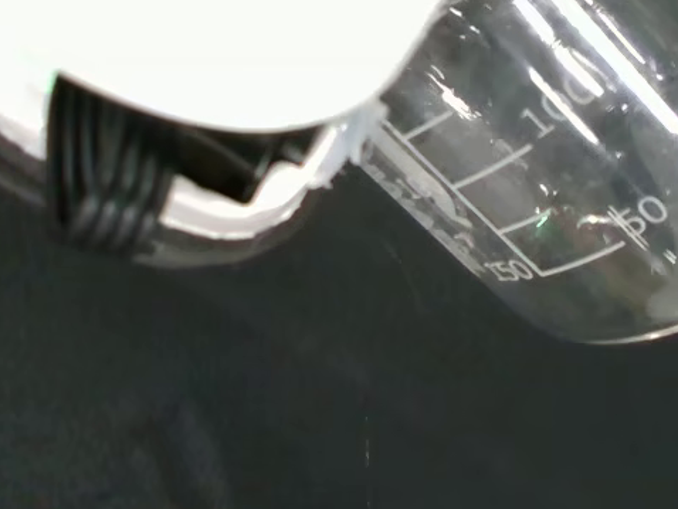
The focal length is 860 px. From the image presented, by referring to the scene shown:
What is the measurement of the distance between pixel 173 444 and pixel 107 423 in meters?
0.022

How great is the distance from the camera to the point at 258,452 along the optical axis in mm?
278

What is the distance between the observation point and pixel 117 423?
26.1 centimetres

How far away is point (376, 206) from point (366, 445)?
0.268 ft

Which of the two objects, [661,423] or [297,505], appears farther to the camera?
[661,423]

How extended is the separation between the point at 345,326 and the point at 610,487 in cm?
12.6

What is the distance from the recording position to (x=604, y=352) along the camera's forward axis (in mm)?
329

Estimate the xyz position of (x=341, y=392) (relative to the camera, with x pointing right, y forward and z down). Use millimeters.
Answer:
(1, 289, 46)

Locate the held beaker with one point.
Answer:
(590, 149)

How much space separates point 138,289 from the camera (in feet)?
0.866

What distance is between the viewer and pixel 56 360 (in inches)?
10.03

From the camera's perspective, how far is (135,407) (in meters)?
0.263

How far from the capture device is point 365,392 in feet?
0.958

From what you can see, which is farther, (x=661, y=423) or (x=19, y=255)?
(x=661, y=423)

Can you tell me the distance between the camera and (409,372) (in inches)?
11.75

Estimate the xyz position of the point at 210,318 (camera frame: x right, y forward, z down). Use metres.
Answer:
(-0.040, 0.272, 0.020)

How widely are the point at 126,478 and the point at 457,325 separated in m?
0.123
